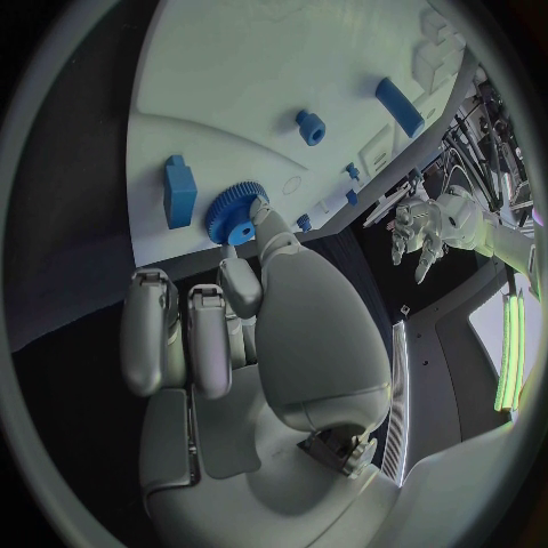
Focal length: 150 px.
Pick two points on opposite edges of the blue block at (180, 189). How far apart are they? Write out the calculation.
Actual size ≈ 3.1 cm
Endpoints: (180, 155), (180, 227)
Size in pixels = 227 − 155 = 72 px
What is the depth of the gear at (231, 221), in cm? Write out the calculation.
Actual size ≈ 5.2 cm
Endpoints: (222, 244), (247, 182)
Size in pixels = √((247 − 222)² + (244 − 182)²) = 67 px
Distance = focal length × actual size ÷ size in pixels = 150 × 5.2 ÷ 67 = 11.6 cm
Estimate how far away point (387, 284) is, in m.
2.30
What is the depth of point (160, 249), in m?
0.11
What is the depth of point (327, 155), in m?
0.13
